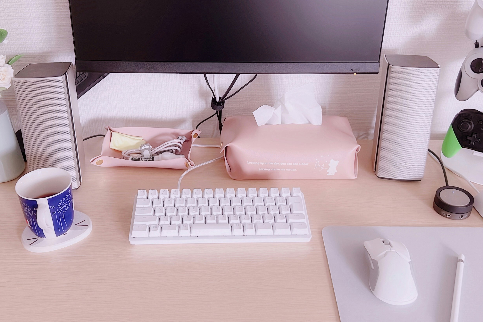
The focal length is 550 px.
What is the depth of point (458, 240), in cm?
89.4
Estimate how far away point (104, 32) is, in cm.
98.4
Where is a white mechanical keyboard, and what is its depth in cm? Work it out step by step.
Pixel: (219, 216)
Opposite edges: (132, 218), (307, 215)
Apparent span = √((307 - 132)² + (218 - 215)²) = 175 px
Physical span ≈ 29.2 cm
Depth = focal length × physical span / apparent span = 550 × 29.2 / 175 = 91.8 cm
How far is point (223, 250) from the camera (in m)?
0.876
